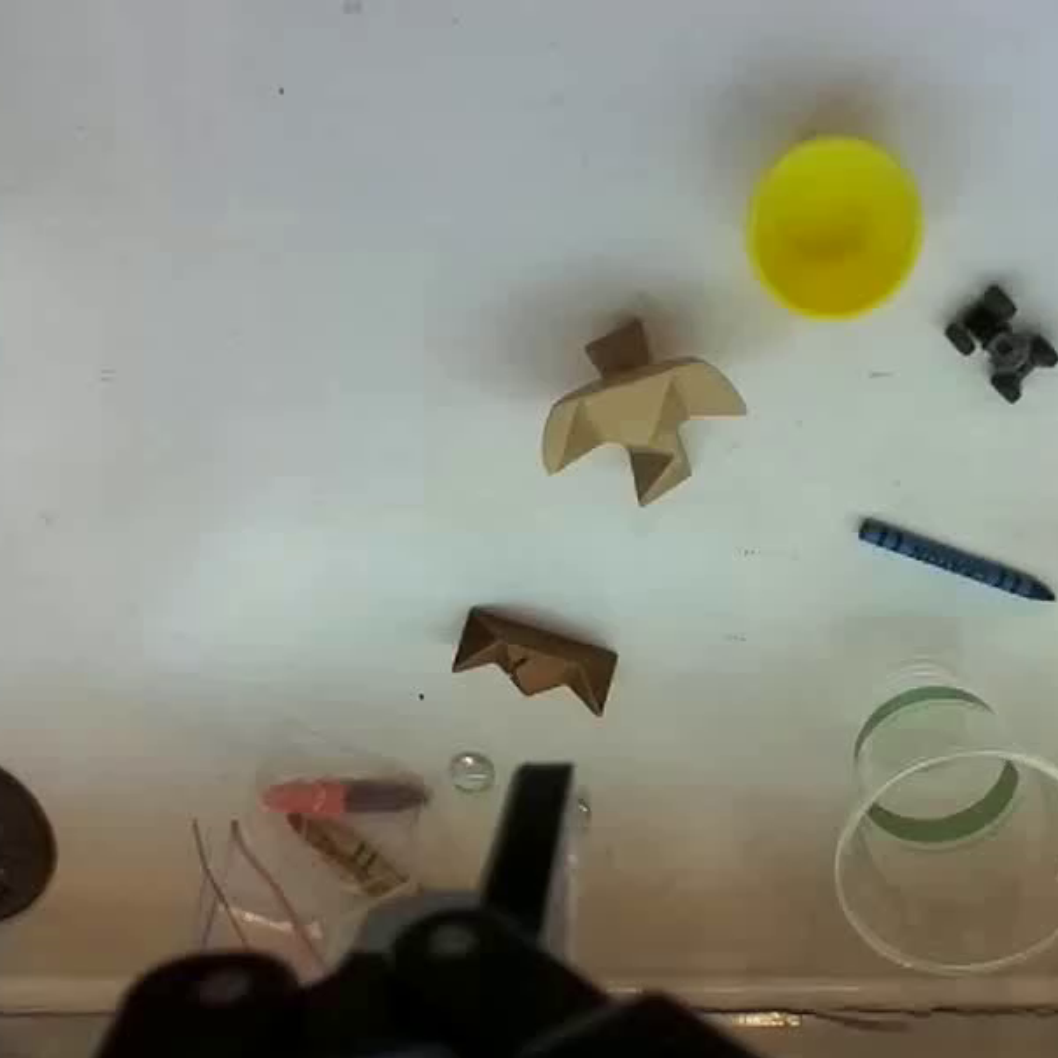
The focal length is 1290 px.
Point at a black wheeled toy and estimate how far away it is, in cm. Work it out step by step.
Pixel: (1006, 344)
Opposite edges: (967, 303), (1033, 374)
Apparent size = sqrt((1033 - 967)**2 + (374 - 303)**2) = 97 px
Physical size ~ 3.6 cm
Distance = focal length * physical size / apparent size = 1290 * 3.6 / 97 = 47.9 cm
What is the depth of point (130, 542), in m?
0.515
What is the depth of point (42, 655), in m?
0.538
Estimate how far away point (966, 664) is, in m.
0.536
